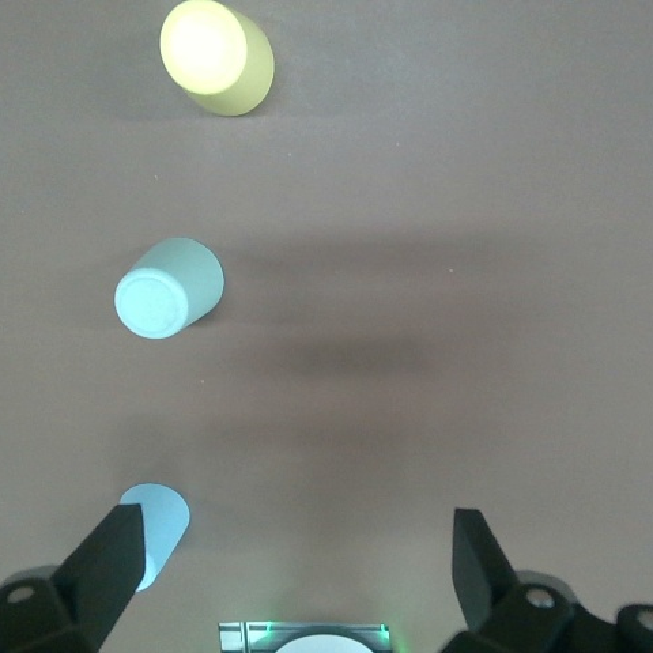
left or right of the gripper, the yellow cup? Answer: left
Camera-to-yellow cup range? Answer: approximately 33.8 centimetres
